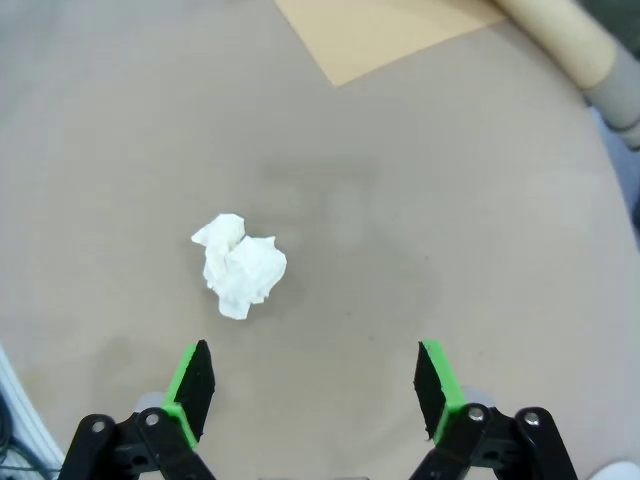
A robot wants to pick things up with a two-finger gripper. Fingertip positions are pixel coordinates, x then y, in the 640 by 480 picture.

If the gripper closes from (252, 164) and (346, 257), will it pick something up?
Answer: No

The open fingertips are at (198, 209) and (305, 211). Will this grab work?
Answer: No

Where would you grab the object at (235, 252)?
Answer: [[211, 203], [266, 317]]

